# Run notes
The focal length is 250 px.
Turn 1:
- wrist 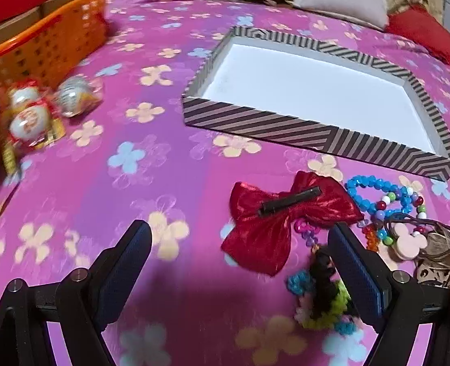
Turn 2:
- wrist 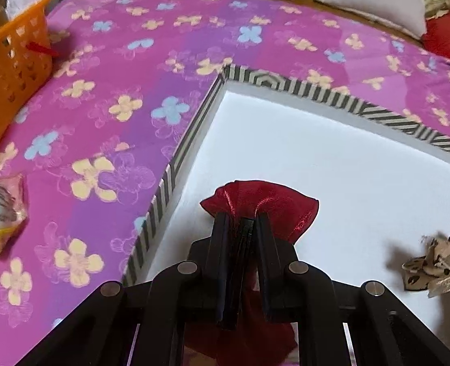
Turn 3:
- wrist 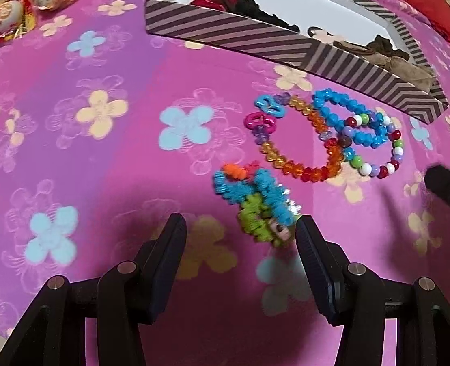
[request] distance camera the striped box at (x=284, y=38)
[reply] 175 millimetres
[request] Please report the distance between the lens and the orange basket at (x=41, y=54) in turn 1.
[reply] 241 millimetres
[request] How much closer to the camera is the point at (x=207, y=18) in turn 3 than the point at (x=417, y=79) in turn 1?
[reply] 128 millimetres
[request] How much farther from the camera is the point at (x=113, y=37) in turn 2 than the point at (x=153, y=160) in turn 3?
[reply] 168 millimetres
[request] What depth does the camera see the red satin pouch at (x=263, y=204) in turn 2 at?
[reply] 121 millimetres
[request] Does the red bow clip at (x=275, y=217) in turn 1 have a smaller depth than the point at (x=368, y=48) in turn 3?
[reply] Yes
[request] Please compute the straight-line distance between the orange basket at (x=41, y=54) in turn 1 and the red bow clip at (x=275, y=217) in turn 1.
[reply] 359 millimetres
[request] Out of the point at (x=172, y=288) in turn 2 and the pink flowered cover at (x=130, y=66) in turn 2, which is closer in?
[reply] The point at (x=172, y=288) in turn 2
